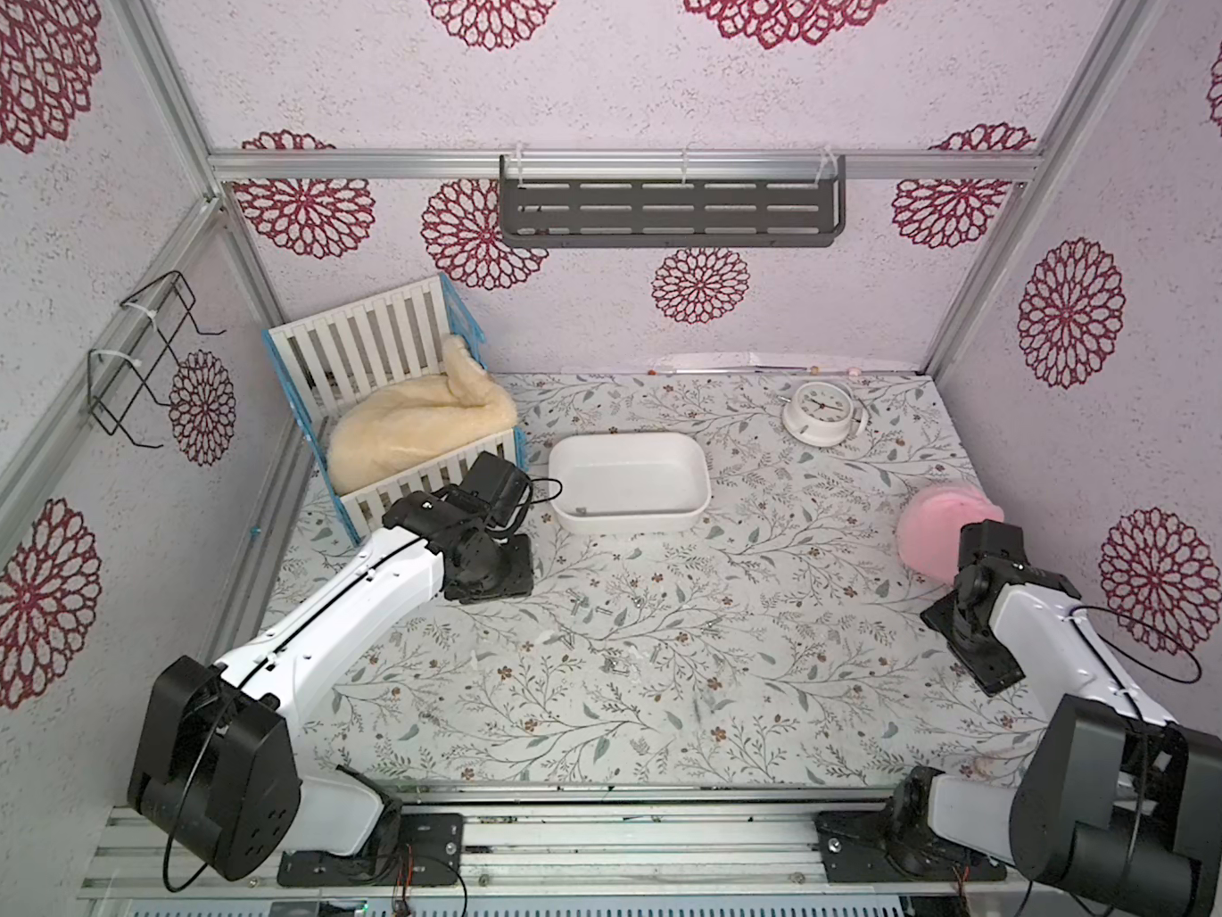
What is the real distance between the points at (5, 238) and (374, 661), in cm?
62.0
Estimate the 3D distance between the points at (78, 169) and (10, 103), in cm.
8.9
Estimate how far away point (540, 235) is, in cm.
106.9
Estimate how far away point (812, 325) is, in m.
1.215
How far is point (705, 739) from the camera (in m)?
0.832
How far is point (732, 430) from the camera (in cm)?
116.2
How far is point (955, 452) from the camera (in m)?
1.134
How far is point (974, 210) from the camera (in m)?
1.037
